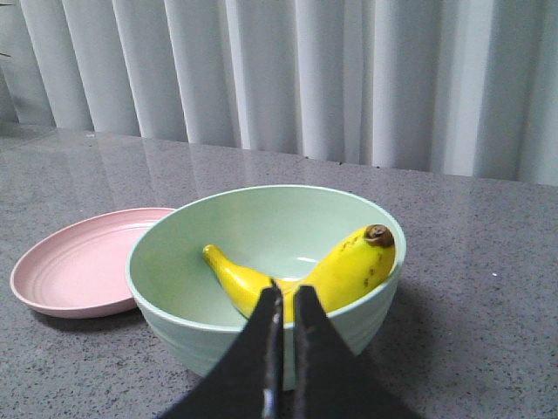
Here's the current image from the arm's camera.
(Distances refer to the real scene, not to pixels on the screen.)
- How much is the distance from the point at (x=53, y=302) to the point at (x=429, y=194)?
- 459 mm.
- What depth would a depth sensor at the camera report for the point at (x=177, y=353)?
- 259 mm.
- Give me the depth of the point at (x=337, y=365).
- 76 mm.
